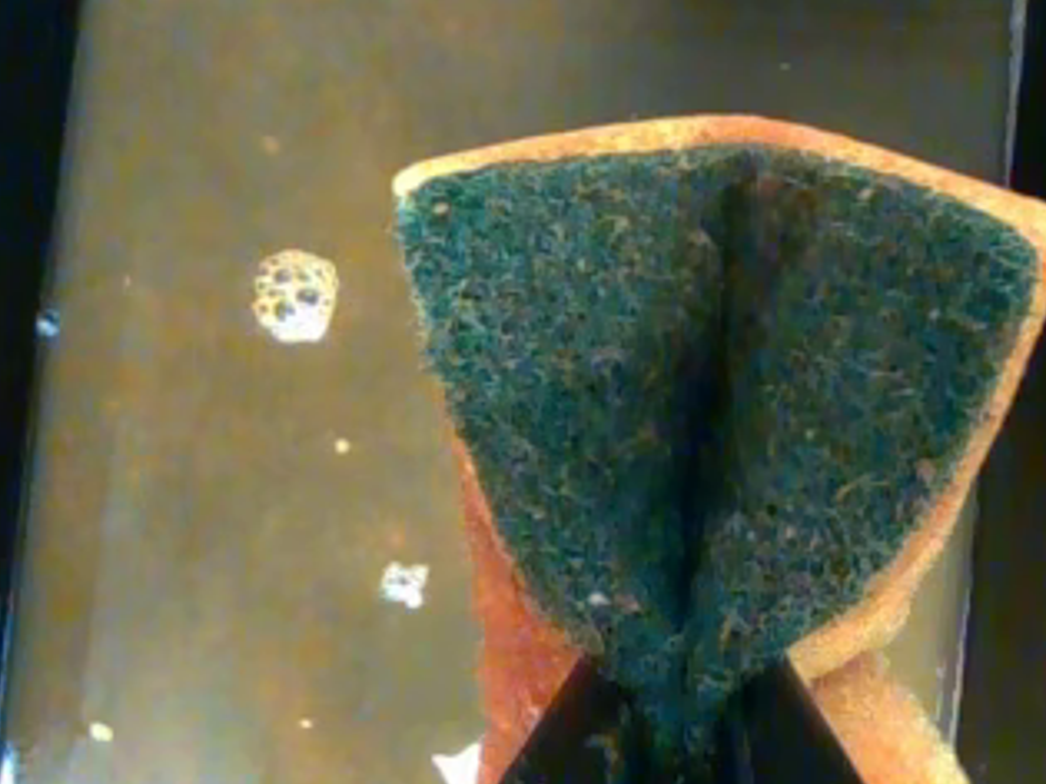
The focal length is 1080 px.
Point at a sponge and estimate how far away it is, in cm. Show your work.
Location: (732, 297)
Edge pixels: (663, 761), (744, 118)
Apparent size = √((744 - 663)² + (761 - 118)²) = 648 px
True size ≈ 5.0 cm
Depth = focal length · true size / apparent size = 1080 · 5.0 / 648 = 8.3 cm
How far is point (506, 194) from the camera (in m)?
0.082
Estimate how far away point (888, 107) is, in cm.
19.5
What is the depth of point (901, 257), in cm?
8.1
